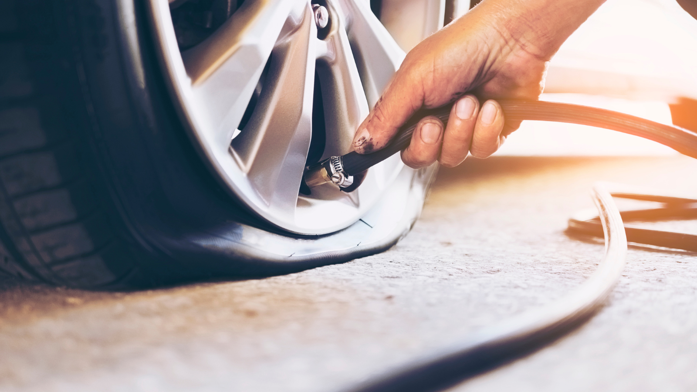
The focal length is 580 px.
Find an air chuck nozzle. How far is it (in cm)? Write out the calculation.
Position in the image: (332, 175)
Endpoints: (305, 171), (362, 179)
Size in pixels = sqrt((362 - 305)**2 + (179 - 171)**2) = 58 px
True size ~ 4.1 cm
Depth = focal length * true size / size in pixels = 580 * 4.1 / 58 = 41.0 cm
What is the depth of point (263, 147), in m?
0.366
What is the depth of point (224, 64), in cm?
33.6
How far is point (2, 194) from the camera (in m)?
0.280
